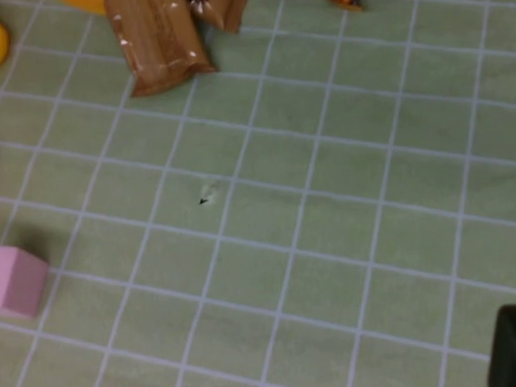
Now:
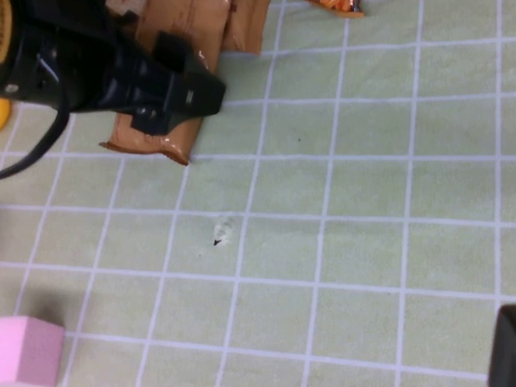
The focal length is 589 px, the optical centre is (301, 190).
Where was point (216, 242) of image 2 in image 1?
[202, 201]
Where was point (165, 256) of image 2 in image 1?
[152, 209]
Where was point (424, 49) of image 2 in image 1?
[413, 50]
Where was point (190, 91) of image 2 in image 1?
moved
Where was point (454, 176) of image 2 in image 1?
[427, 168]
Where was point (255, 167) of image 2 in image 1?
[245, 137]
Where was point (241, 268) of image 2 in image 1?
[224, 228]
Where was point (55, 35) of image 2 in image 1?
moved
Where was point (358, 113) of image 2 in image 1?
[347, 100]
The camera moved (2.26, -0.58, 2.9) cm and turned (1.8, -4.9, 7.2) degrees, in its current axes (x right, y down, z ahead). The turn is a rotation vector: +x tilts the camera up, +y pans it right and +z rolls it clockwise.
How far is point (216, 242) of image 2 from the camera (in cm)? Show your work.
In image 1: (202, 201)
Lens distortion: small
Without the rotation = (202, 201) rotated by (-1.8, 4.9, -7.2) degrees = (256, 228)
Parallax in x = 256 - 216 = 40 px
Pixels from centre = 256 - 301 = -45 px
Depth = (focal length × move right - pixels from centre × move ahead) / parallax = (589 × 2.26 - (-45) × 2.9) / 40 = (1331.14 - (-130.5)) / 40 = 1461.64 / 40 = 36.5 cm
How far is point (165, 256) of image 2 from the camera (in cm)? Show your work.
In image 1: (152, 209)
Lens distortion: small
Without the rotation = (152, 209) rotated by (-1.8, 4.9, -7.2) degrees = (209, 242)
Parallax in x = 209 - 165 = 44 px
Pixels from centre = 209 - 301 = -92 px
Depth = (focal length × move right - pixels from centre × move ahead) / parallax = (589 × 2.26 - (-92) × 2.9) / 44 = (1331.14 - (-266.8)) / 44 = 1597.94 / 44 = 36.3 cm
